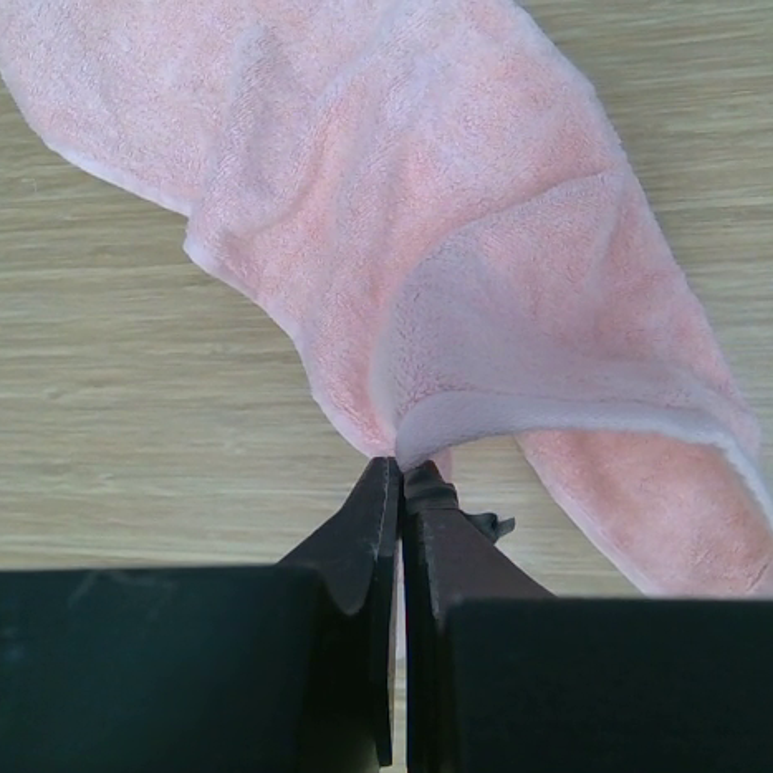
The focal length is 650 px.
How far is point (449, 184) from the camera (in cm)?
27.2
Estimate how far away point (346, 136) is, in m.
0.285
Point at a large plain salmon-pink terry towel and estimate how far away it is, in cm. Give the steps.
Pixel: (399, 169)
Endpoints: (296, 343), (562, 57)
Size in pixels = √((562 − 296)² + (343 − 57)²) = 391 px
True size ≈ 16.7 cm
Distance = focal length × true size ÷ size in pixels = 650 × 16.7 ÷ 391 = 27.8 cm
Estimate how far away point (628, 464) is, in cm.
28.4
